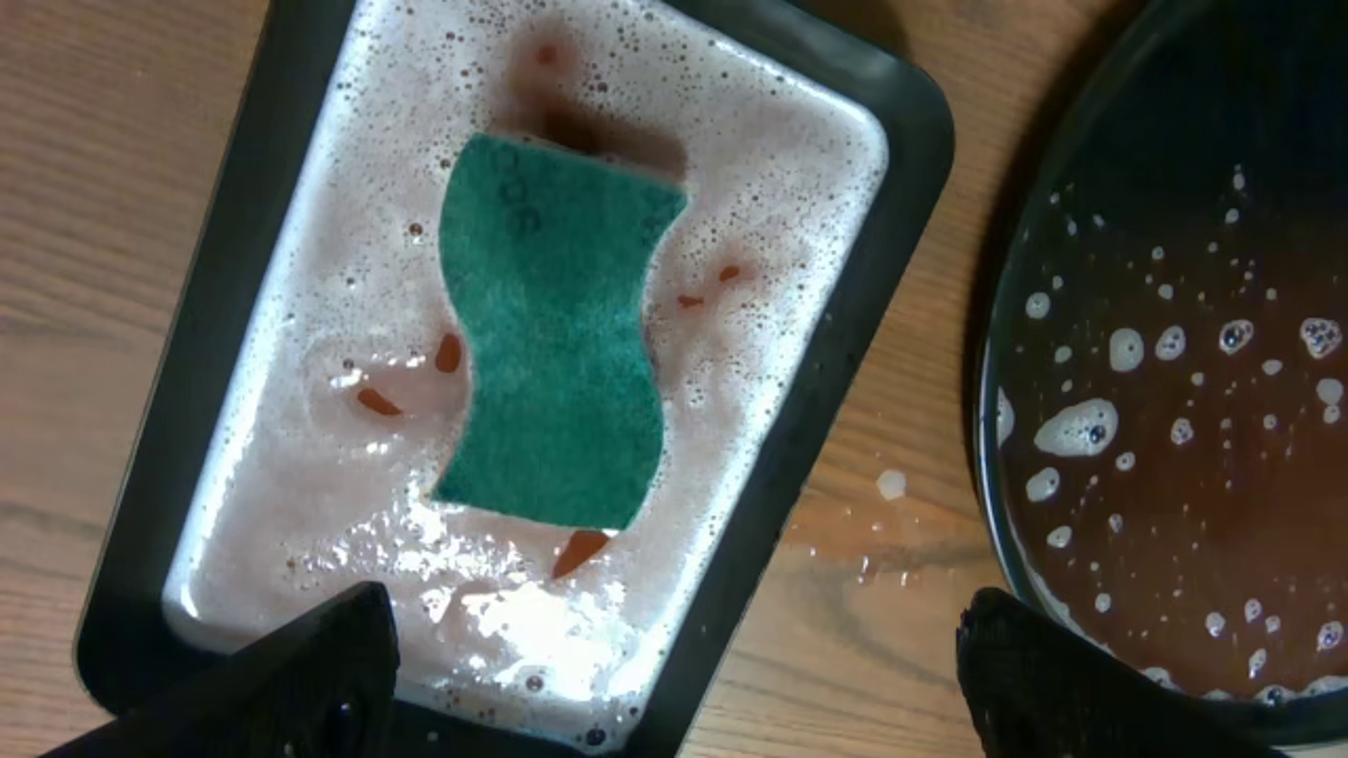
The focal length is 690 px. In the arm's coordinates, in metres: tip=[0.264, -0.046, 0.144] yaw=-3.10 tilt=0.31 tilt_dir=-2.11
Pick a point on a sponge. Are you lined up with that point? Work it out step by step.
Sponge: at (552, 335)
Going straight down, the gripper lands at: (606, 411)
Offset right in the picture ≈ -0.016 m
Offset up in the picture ≈ 0.025 m
Picture right, in the arm's axes = (cos(yaw), sin(yaw)) = (cos(-3.10), sin(-3.10)) = (-0.999, -0.042)
Picture up, in the arm's axes = (-sin(yaw), cos(yaw)) = (0.042, -0.999)
Move = offset right × picture right + offset up × picture up = -0.016 × (-0.999, -0.042) + 0.025 × (0.042, -0.999) = (0.017, -0.024) m
New position = tip + move = (0.264, -0.046) + (0.017, -0.024) = (0.281, -0.070) m
Distance to move = √(0.017² + (-0.024)²) = 0.029 m
Lined up (within 0.02 m)? 0.029 ≥ 0.02, so no
